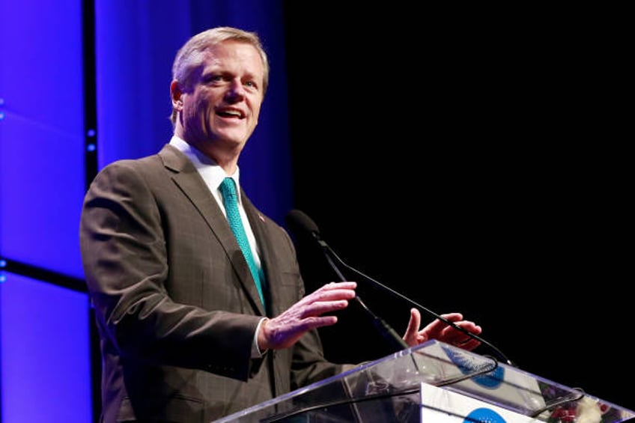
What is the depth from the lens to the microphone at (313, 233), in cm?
537.1
